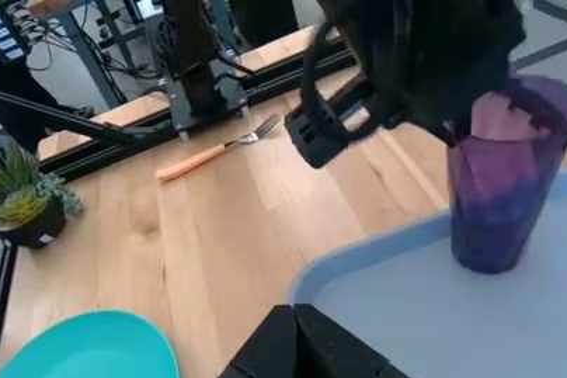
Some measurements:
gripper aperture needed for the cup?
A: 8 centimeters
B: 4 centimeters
A
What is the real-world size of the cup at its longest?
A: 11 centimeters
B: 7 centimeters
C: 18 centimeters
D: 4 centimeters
C
